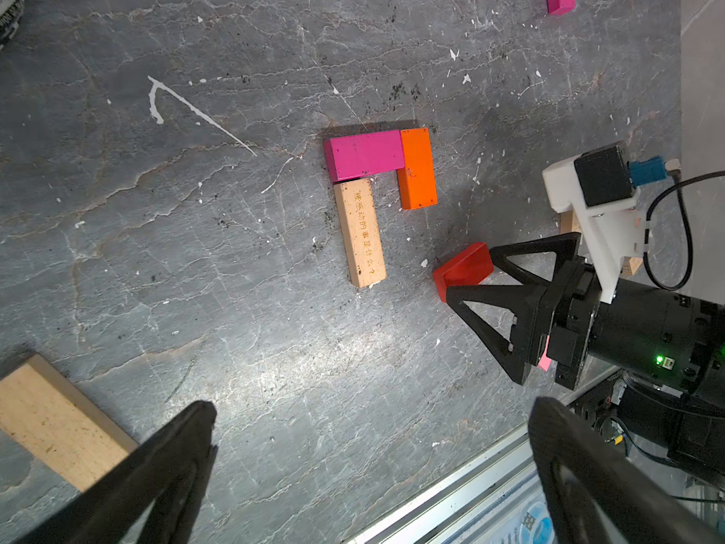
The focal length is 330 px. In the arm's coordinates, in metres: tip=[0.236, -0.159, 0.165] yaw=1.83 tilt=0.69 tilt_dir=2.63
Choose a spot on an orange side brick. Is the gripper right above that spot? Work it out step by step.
Orange side brick: at (416, 177)
Going straight down, the gripper lands at: (264, 316)
Error right in the picture ≈ 0.117 m
Error up in the picture ≈ 0.096 m
Picture right, in the arm's axes = (cos(yaw), sin(yaw)) = (cos(1.83), sin(1.83)) = (-0.256, 0.967)
Picture up, in the arm's axes = (-sin(yaw), cos(yaw)) = (-0.967, -0.256)
Move = error right · picture right + error up · picture up = 0.117 · (-0.256, 0.967) + 0.096 · (-0.967, -0.256) = (-0.123, 0.089) m
Target = tip + move = (0.236, -0.159) + (-0.123, 0.089) = (0.113, -0.070) m
Distance to move = √((-0.123)² + 0.089²) = 0.152 m
Lined up (within 0.02 m)? 0.152 ≥ 0.02, so no
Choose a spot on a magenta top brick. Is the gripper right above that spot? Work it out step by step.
Magenta top brick: at (363, 155)
Going straight down, the gripper lands at: (264, 316)
Error right in the picture ≈ 0.068 m
Error up in the picture ≈ 0.108 m
Picture right, in the arm's axes = (cos(yaw), sin(yaw)) = (cos(1.83), sin(1.83)) = (-0.256, 0.967)
Picture up, in the arm's axes = (-sin(yaw), cos(yaw)) = (-0.967, -0.256)
Move = error right · picture right + error up · picture up = 0.068 · (-0.256, 0.967) + 0.108 · (-0.967, -0.256) = (-0.122, 0.038) m
Target = tip + move = (0.236, -0.159) + (-0.122, 0.038) = (0.114, -0.121) m
Distance to move = √((-0.122)² + 0.038²) = 0.128 m
Lined up (within 0.02 m)? 0.128 ≥ 0.02, so no
